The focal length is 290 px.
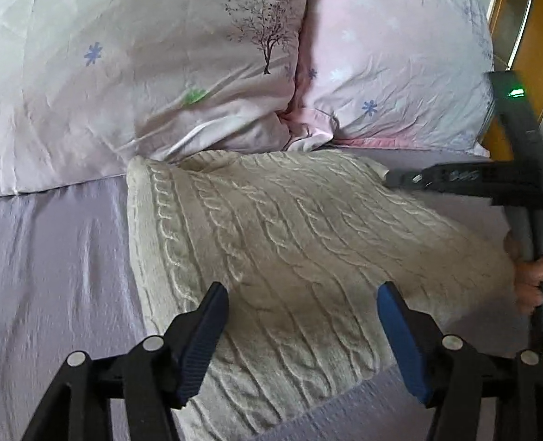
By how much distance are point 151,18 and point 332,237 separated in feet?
0.807

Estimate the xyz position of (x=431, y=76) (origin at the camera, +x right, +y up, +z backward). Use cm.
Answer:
(23.6, 21.9, -34.0)

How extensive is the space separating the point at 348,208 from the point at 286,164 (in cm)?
8.2

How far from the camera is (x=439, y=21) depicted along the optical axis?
301mm

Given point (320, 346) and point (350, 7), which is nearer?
point (320, 346)

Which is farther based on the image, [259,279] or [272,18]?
[272,18]

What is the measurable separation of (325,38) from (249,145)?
0.180 m

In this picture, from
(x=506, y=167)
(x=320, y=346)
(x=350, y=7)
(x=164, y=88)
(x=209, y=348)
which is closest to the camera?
(x=209, y=348)

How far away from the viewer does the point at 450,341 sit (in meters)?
0.068

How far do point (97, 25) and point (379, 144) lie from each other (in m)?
0.419

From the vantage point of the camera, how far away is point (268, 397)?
3.98 inches

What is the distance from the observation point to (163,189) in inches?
7.50

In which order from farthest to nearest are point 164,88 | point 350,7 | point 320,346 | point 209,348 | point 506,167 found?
point 350,7 > point 164,88 > point 506,167 > point 320,346 > point 209,348

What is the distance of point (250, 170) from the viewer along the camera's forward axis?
0.821 feet

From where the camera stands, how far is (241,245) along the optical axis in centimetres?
14.8

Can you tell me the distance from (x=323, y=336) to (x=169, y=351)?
67 millimetres

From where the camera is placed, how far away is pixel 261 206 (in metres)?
0.181

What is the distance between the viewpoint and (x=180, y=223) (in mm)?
155

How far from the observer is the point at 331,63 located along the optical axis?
1.082 ft

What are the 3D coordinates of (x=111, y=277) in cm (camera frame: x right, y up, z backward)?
(-12.0, -4.2, -18.6)

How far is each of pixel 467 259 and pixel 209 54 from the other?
0.291 meters

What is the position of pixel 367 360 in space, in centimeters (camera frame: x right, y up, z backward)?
(4.4, -6.7, -11.8)

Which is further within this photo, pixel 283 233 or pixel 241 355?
pixel 283 233
